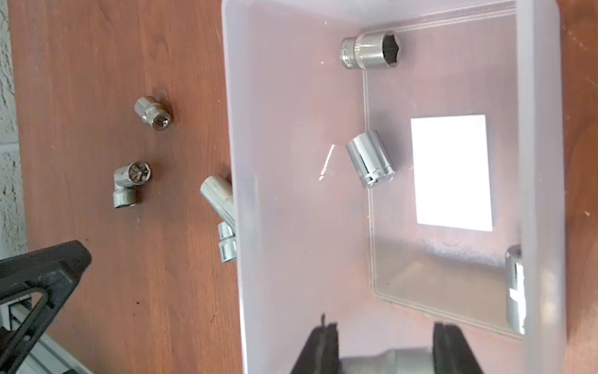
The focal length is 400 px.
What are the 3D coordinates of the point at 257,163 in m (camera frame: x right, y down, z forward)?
(-0.014, -0.009, 0.161)

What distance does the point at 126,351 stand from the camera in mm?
449

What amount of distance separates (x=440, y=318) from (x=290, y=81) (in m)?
0.118

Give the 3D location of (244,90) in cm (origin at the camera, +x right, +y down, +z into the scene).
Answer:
(-1.9, -3.4, 15.4)

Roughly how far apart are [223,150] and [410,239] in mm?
154

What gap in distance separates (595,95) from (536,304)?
0.083 metres

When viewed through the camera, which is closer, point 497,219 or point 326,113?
point 497,219

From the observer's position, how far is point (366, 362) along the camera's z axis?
0.269 feet

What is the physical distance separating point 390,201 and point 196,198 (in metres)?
0.178

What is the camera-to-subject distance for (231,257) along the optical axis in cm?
28.3

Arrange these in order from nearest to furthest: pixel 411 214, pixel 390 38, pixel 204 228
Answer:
1. pixel 390 38
2. pixel 411 214
3. pixel 204 228

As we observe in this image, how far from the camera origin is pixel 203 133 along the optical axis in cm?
30.8

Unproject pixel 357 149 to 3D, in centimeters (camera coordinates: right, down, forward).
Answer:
(2.7, -1.6, 18.3)

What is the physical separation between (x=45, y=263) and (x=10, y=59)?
1.811 feet

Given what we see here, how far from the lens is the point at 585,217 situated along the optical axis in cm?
13.2

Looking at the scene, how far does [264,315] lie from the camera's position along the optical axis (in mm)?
171

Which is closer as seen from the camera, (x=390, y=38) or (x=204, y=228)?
(x=390, y=38)

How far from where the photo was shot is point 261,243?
16.6cm

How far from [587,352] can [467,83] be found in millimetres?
105

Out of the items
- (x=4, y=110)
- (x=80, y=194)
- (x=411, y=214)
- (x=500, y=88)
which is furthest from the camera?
(x=4, y=110)

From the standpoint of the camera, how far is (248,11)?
149 millimetres

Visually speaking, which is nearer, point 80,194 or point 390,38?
point 390,38

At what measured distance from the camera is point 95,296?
0.490 m
